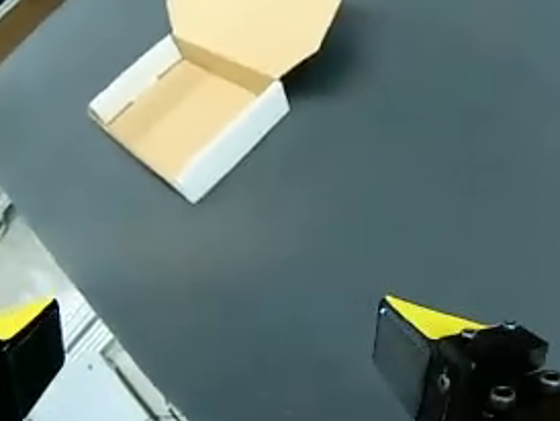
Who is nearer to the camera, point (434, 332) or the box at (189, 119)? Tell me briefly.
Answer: Point (434, 332) is closest.
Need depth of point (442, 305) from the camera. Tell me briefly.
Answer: 0.299m, roughly.
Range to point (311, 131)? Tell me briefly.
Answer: Roughly 0.410m from the viewpoint.
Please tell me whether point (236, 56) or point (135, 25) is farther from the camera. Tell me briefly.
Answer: point (135, 25)
